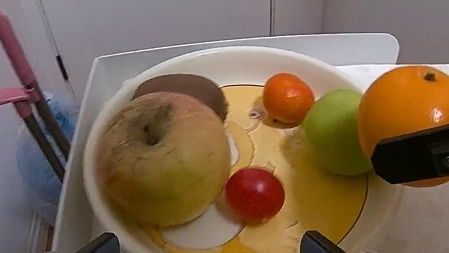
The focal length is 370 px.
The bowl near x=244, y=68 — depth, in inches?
About 11.7 inches from the camera.
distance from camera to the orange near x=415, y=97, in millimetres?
Estimated at 135 millimetres.
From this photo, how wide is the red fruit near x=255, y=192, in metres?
0.030 metres
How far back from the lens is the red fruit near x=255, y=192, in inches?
About 8.0 inches.
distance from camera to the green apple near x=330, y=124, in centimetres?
20.9 centimetres, roughly.
